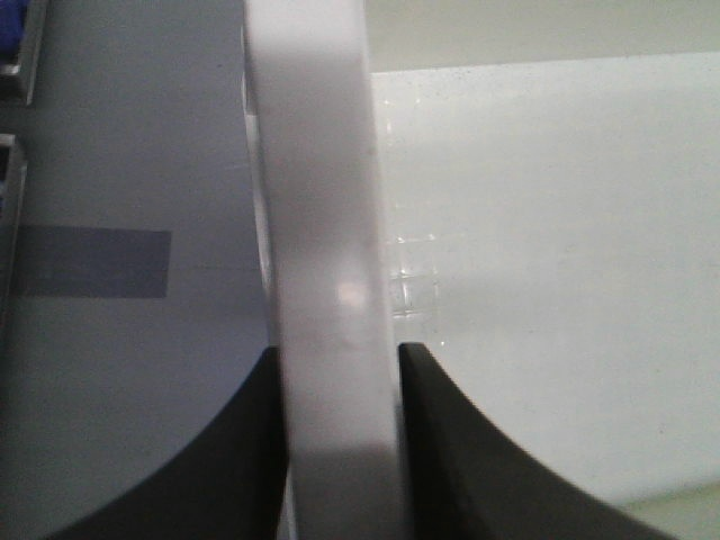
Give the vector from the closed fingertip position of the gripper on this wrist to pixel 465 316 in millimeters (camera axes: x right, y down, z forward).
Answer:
(63, 8, 178)

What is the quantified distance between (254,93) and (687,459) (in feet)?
1.222

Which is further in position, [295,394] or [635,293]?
[635,293]

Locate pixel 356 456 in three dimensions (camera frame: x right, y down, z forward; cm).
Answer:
(0.1, 3.2, 8.6)

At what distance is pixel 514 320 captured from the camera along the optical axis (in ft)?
0.981

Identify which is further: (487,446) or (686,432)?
(686,432)

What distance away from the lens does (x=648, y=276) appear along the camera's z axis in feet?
1.074

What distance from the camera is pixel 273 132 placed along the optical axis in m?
0.084

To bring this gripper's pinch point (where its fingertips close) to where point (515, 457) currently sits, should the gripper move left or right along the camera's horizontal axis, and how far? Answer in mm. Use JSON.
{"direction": "right", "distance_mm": 23}

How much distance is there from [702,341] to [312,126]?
345 mm

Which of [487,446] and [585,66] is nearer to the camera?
[487,446]

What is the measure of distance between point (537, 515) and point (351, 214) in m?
0.046

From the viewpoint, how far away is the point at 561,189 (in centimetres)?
31.8

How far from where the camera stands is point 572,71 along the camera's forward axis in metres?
0.371

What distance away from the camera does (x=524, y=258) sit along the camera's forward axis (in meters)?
0.305

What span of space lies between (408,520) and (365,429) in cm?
1.7

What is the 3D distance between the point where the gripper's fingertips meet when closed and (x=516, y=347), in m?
0.201

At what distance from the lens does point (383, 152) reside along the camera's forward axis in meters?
0.361

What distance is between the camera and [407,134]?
0.316 meters

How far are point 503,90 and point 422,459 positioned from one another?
0.915 feet

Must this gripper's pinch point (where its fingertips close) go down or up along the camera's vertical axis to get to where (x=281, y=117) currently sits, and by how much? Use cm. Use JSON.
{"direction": "up", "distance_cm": 4.9}

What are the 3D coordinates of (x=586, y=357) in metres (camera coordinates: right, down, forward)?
(0.130, 0.060, 0.305)

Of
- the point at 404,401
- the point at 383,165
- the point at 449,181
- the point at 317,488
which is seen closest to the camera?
the point at 317,488

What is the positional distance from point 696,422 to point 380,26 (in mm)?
291

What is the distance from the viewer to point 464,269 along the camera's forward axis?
0.978 feet

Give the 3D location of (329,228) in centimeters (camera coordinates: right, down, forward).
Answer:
(-0.3, -0.3, 8.5)

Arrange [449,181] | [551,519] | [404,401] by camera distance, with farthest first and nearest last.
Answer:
[449,181], [404,401], [551,519]
